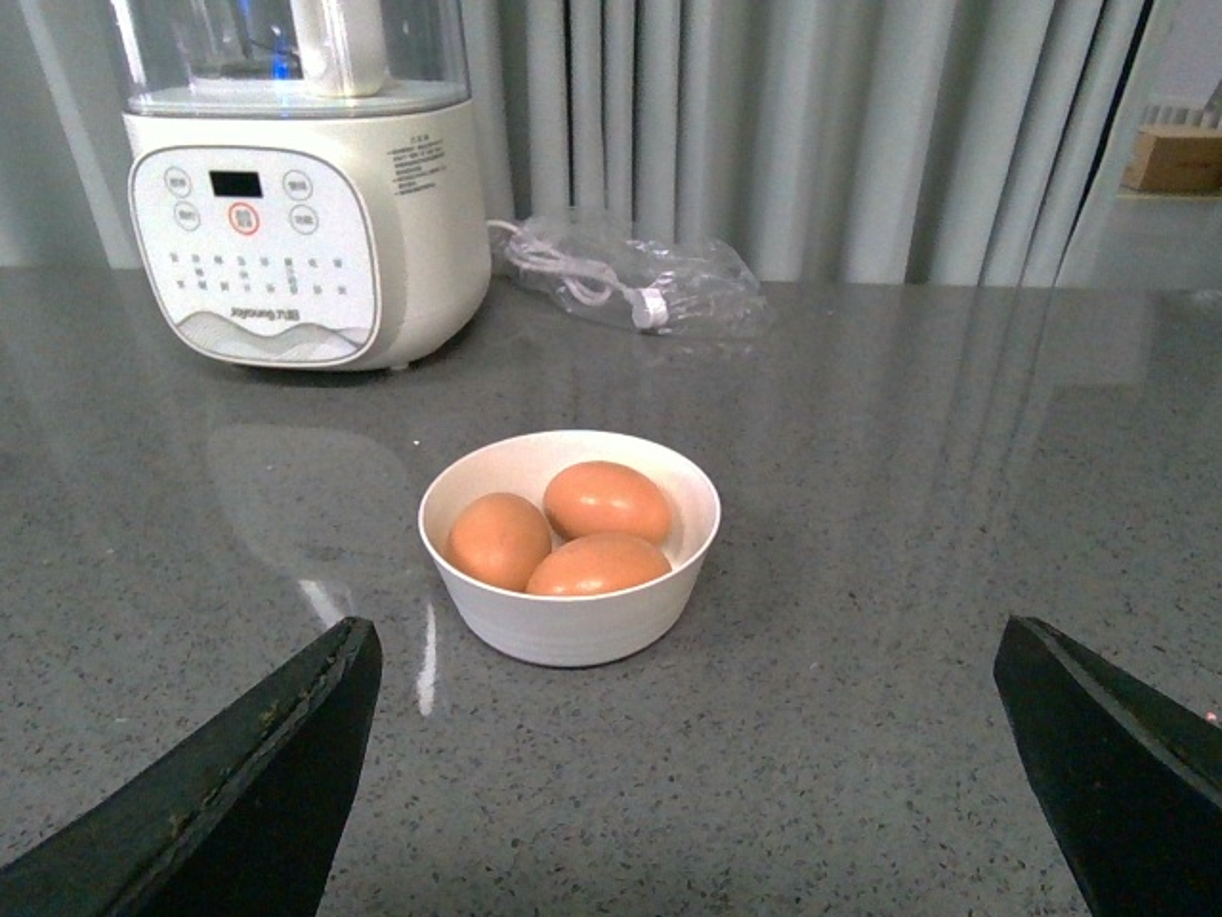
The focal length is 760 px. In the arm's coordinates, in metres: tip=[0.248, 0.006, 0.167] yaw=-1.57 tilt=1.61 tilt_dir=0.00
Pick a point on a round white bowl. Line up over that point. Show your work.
Round white bowl: pixel (568, 616)
Going straight down, the gripper lands: below the picture
Error right in the picture ≈ -0.025 m
Error up in the picture ≈ 0.130 m
Picture right, in the arm's axes = (cos(yaw), sin(yaw)) = (cos(-1.57), sin(-1.57)) = (0.001, -1.000)
Picture up, in the arm's axes = (-sin(yaw), cos(yaw)) = (1.000, 0.001)
Move = error right × picture right + error up × picture up = -0.025 × (0.001, -1.000) + 0.130 × (1.000, 0.001) = (0.130, 0.025) m
New position = tip + move = (0.248, 0.006) + (0.130, 0.025) = (0.378, 0.031) m
Distance to move = √(0.130² + 0.025²) = 0.132 m
Already lined up (within 0.02 m)? 0.132 ≥ 0.02, so no
